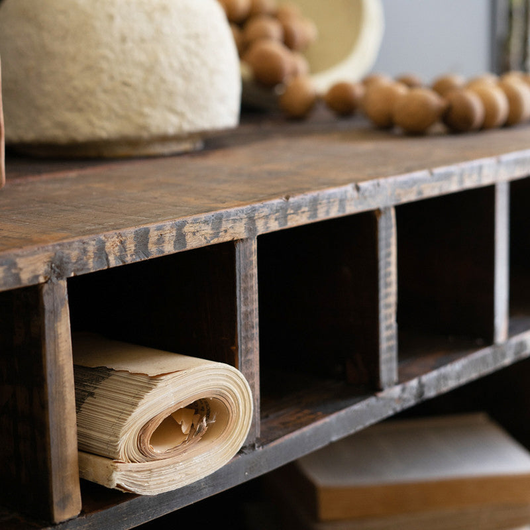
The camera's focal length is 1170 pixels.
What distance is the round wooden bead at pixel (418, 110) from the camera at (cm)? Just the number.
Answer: 110.7
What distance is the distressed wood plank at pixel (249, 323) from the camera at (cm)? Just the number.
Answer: 73.1
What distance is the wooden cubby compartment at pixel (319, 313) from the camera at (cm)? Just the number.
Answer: 87.1
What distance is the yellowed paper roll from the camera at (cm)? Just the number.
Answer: 68.1
